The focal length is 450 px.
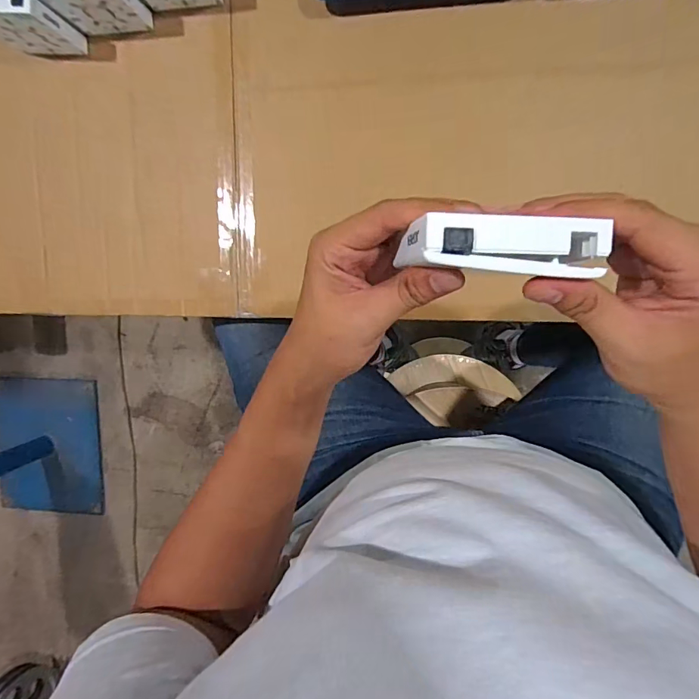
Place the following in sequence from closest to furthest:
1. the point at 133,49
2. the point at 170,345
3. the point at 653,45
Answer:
the point at 653,45 → the point at 133,49 → the point at 170,345

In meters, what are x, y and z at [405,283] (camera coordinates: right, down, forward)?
(0.030, -0.036, 0.242)

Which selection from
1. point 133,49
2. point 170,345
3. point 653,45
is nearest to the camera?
point 653,45

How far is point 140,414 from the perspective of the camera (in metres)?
1.43

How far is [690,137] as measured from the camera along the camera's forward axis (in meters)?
0.48

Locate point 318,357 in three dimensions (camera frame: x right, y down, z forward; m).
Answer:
(-0.019, 0.005, 0.280)

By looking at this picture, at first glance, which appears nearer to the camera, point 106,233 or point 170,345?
point 106,233

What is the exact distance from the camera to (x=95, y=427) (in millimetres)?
1434

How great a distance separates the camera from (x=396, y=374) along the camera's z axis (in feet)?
3.10

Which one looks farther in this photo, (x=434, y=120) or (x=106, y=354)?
(x=106, y=354)

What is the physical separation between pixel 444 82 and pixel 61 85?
0.49m

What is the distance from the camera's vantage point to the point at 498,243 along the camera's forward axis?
197 millimetres

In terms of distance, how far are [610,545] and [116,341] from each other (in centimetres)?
145.0

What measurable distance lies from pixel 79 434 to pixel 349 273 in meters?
1.47

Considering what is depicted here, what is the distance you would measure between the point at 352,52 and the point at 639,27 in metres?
0.31

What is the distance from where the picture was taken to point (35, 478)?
1429 mm

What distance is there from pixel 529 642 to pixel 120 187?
62.9 cm

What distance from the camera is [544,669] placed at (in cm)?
19.9

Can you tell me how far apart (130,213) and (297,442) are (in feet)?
1.40

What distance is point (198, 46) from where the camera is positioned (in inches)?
21.21

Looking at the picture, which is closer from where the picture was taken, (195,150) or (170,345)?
(195,150)

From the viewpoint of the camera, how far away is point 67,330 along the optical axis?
4.741 ft

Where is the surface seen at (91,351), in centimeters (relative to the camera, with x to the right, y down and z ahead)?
(-81.0, 0.5, 142.6)
